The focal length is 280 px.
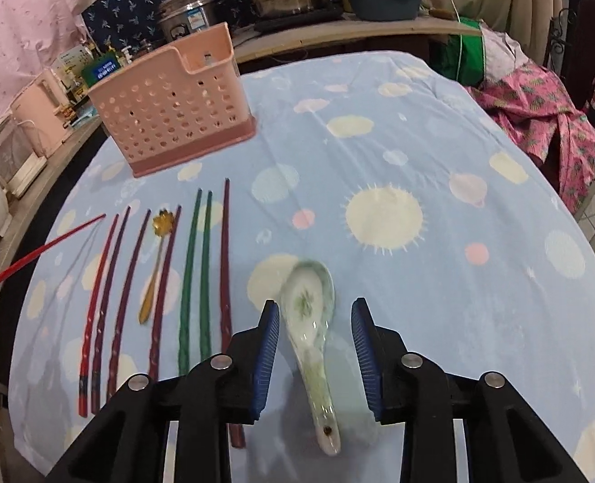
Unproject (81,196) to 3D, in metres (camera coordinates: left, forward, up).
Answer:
(0.366, 0.366, 0.073)

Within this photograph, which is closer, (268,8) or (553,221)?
(553,221)

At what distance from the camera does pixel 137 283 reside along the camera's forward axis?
228mm

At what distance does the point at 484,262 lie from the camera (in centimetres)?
16.6

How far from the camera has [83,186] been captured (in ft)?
1.27

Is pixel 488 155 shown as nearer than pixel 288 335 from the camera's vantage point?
No

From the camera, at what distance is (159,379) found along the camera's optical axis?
169 millimetres

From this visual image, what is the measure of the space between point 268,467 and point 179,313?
13.0 cm

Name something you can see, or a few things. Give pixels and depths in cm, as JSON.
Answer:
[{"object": "white ceramic spoon", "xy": [307, 302], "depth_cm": 17.4}, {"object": "gold spoon", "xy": [157, 270], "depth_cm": 23.1}, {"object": "pink holder", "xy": [173, 112], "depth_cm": 27.8}]

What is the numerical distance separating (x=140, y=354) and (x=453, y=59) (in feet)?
3.31

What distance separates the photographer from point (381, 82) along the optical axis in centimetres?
35.4

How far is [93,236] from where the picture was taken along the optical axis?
0.29 m

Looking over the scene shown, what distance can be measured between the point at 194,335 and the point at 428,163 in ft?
0.80

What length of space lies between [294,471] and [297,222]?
0.587 ft

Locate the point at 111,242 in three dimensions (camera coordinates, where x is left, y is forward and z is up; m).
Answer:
(0.215, 0.273, -0.002)

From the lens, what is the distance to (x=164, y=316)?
0.658 ft

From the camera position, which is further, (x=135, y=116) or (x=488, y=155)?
(x=135, y=116)

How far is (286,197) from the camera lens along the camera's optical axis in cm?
24.3
